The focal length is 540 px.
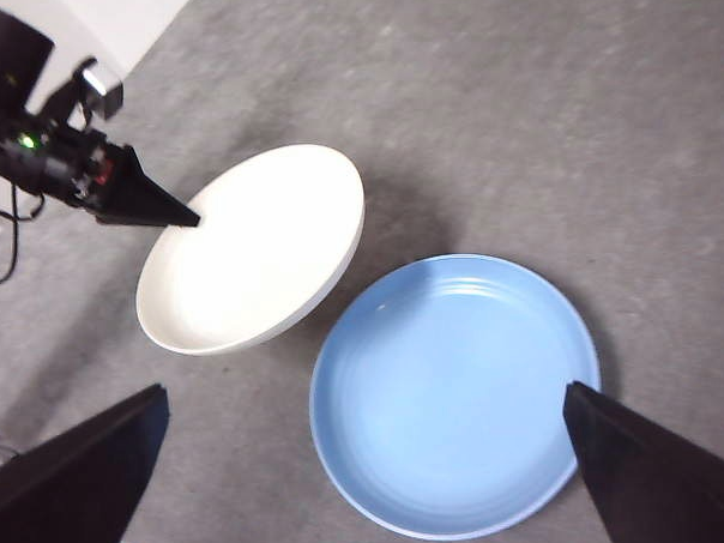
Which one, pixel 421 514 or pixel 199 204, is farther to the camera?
pixel 199 204

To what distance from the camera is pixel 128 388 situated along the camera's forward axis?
508 mm

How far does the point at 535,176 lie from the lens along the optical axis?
17.96 inches

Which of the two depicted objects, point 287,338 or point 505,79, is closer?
point 287,338

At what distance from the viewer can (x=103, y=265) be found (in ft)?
2.033

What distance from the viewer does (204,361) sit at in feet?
1.607

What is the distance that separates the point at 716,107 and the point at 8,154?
52.1cm

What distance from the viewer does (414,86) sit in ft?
1.886

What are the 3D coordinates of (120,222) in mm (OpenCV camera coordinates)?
(-192, -39, 432)

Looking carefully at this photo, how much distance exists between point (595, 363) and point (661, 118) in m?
0.229

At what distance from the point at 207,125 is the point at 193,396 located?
367mm

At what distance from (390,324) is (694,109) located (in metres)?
0.297

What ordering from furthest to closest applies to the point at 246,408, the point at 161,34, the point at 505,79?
the point at 161,34, the point at 505,79, the point at 246,408

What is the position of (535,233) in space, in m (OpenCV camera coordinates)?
(0.138, -0.031, 0.430)

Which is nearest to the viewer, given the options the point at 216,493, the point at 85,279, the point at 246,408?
the point at 216,493

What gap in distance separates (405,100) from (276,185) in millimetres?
198

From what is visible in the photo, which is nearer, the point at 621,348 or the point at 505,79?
the point at 621,348

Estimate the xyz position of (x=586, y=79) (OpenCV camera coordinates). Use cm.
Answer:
(20.3, -17.3, 48.8)

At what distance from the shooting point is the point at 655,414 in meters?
0.335

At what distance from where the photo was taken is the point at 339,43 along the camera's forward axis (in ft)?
2.190

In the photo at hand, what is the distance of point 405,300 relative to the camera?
1.418 feet

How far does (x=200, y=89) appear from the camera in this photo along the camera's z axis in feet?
2.427

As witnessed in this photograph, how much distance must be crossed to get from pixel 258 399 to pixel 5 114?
0.902 ft
